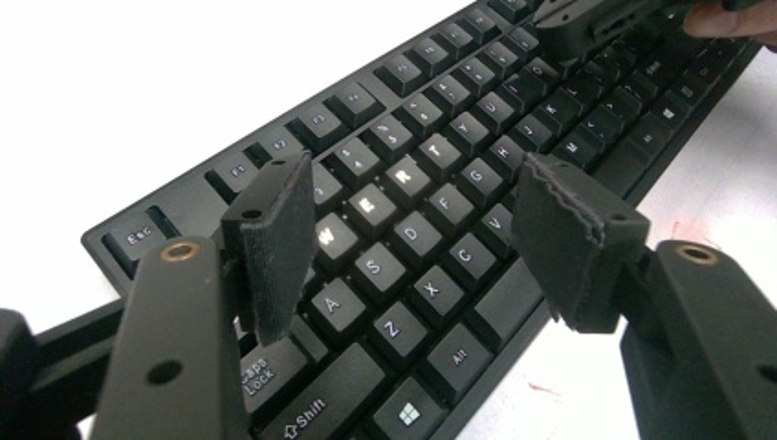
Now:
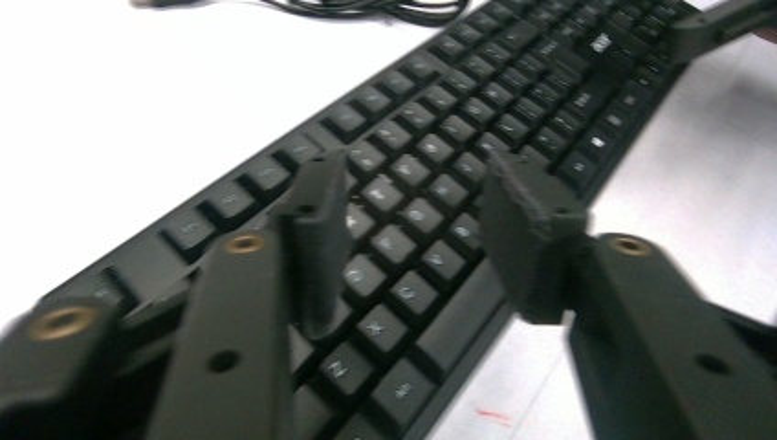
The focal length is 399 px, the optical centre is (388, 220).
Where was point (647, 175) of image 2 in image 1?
[715, 154]
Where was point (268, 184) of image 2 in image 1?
[320, 131]
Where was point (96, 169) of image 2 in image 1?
[138, 107]
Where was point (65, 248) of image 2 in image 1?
[106, 185]
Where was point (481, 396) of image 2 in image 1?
[534, 371]
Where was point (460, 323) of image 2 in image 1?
[520, 292]
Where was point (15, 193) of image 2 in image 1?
[56, 126]
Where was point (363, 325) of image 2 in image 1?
[419, 285]
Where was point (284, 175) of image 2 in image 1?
[337, 123]
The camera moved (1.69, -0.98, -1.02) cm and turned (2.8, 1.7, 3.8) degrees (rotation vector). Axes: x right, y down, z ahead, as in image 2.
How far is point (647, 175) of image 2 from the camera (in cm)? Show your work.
Same point in image 1: (715, 154)
Lens distortion: small
Corrected for the turn = (715, 154) rotated by (-2.8, -1.7, -3.8) degrees = (689, 155)
Disparity in x = 689 - 647 = 42 px
Pixels from centre = 689 - 388 = 301 px
Depth = (focal length × move right - pixels from centre × move ahead) / disparity = (399 × 1.69 - 301 × (-1.02)) / 42 = (674.31 - (-307.02)) / 42 = 981.33 / 42 = 23.4 cm
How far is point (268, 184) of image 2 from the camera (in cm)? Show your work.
Same point in image 1: (320, 131)
Lens distortion: small
Corrected for the turn = (320, 131) rotated by (-2.8, -1.7, -3.8) degrees = (303, 156)
Disparity in x = 303 - 268 = 35 px
Pixels from centre = 303 - 388 = -85 px
Depth = (focal length × move right - pixels from centre × move ahead) / disparity = (399 × 1.69 - (-85) × (-1.02)) / 35 = (674.31 - 86.7) / 35 = 587.61 / 35 = 16.8 cm
